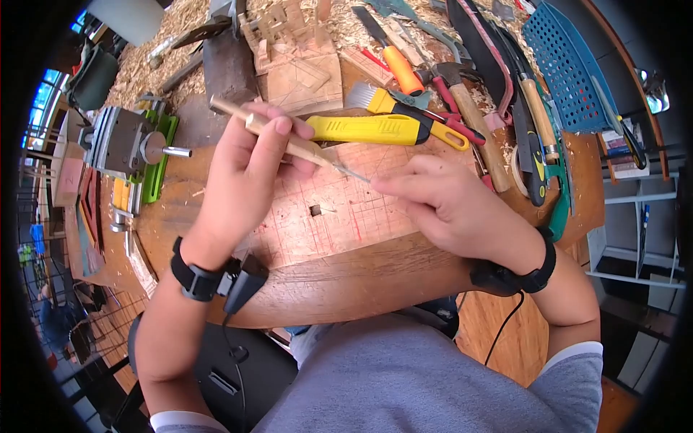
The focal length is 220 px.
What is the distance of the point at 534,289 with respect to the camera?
0.534ft

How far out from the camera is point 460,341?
101.6 cm

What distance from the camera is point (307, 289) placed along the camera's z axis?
0.833 feet

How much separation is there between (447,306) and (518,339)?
50.31 inches

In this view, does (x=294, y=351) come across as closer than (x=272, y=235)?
No

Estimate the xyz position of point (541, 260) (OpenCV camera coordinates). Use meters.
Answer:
(0.176, 0.041, 0.151)

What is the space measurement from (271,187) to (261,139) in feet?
0.128

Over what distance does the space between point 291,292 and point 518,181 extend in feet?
1.118

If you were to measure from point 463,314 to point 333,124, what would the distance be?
3.903 ft

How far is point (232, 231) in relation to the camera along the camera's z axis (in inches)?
6.39

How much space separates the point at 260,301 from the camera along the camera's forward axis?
250 millimetres

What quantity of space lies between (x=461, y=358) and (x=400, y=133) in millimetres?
295

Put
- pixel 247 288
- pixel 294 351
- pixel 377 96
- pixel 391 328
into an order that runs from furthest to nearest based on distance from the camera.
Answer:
1. pixel 294 351
2. pixel 391 328
3. pixel 377 96
4. pixel 247 288

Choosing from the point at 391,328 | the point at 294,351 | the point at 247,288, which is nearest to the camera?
the point at 247,288

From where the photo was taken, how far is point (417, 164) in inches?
7.88

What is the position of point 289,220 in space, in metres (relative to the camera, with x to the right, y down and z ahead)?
(-0.071, 0.004, 0.237)

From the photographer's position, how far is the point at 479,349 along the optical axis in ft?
3.266

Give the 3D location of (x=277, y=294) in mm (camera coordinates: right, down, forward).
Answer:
(-95, 96, 252)

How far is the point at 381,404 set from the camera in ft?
0.570

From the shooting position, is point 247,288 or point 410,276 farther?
point 410,276

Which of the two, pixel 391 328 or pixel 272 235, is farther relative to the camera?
pixel 391 328

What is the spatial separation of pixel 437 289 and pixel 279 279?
0.197 meters

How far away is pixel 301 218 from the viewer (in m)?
0.238
